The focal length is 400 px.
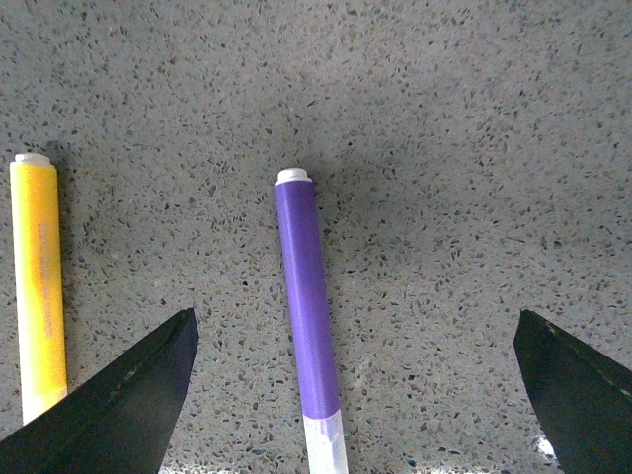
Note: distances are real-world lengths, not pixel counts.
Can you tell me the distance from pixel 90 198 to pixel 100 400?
0.128m

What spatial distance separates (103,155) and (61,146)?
0.019 metres

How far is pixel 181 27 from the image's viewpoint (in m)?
0.172

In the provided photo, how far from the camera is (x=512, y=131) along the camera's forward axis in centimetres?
16.3

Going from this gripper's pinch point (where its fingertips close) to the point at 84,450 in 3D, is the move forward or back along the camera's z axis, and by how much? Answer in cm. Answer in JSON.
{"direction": "back", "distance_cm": 4.3}

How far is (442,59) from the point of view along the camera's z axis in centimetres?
16.5

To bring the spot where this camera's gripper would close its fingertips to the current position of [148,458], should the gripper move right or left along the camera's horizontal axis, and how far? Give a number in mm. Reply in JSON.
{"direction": "left", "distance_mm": 42}

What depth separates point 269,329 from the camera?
0.536 feet

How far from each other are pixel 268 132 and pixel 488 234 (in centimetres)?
10.1

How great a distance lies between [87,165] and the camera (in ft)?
0.557

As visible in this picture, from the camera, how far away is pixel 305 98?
0.548 ft

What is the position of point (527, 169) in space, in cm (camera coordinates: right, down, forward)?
(8.7, -3.0, 16.2)

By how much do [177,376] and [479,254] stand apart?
12.5 centimetres

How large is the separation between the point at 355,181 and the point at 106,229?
4.27 inches

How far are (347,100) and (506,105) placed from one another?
0.218 feet

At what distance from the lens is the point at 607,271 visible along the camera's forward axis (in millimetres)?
158

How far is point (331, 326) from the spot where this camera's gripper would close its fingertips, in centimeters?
6.2

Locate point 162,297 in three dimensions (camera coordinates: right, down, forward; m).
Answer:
(-0.065, 0.023, 0.166)

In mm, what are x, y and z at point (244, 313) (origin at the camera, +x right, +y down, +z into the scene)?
(-30, 29, 164)

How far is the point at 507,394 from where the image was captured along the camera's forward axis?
15.7 cm

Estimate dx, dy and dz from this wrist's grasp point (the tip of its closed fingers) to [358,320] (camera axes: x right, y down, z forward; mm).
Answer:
(9, 11, 60)

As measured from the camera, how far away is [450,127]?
0.164 metres
